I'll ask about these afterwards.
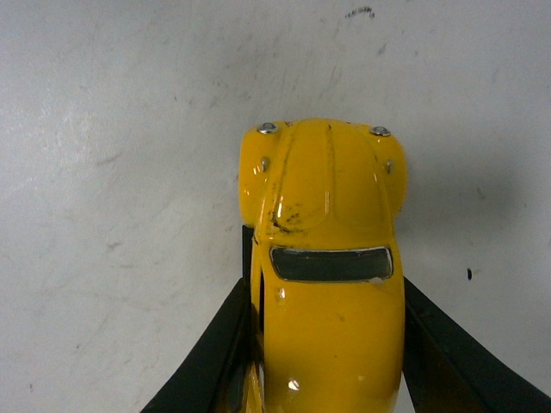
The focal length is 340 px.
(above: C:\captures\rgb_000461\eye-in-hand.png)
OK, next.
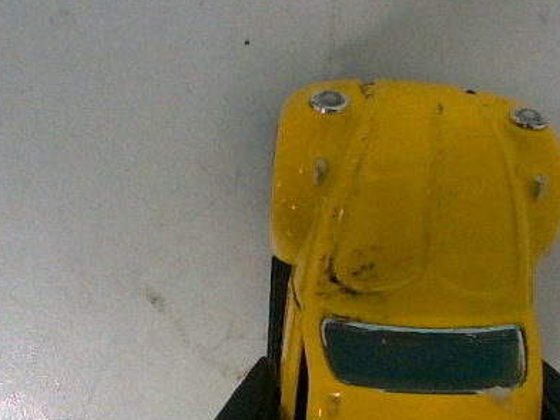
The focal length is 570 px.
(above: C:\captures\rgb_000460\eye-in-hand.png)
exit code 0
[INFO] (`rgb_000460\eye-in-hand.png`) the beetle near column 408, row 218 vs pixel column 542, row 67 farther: pixel column 542, row 67
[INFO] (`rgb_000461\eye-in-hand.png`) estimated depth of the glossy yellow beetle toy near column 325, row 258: 3.2 in
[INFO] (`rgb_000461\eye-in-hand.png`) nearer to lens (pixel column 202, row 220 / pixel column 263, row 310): pixel column 263, row 310
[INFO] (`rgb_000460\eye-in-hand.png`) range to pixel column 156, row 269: 4.1 in
